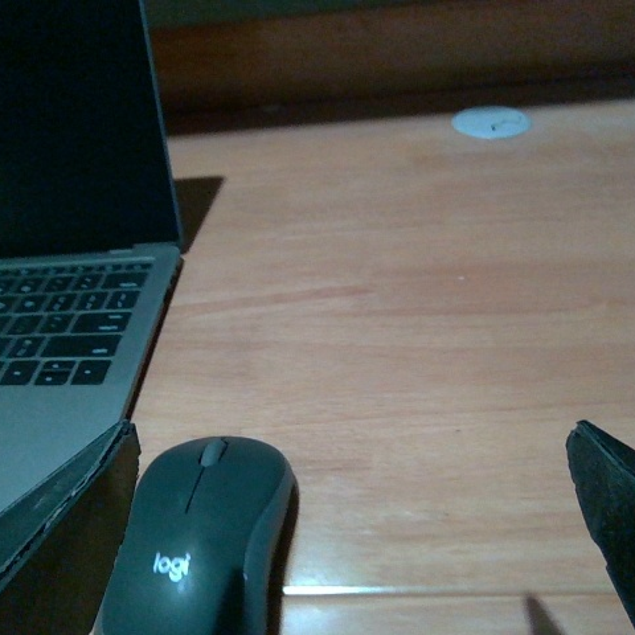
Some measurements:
**Are my fingertips within 60 centimeters of the laptop? True or false?**
true

**Are my fingertips within 15 centimeters of the mouse? True or false?**
true

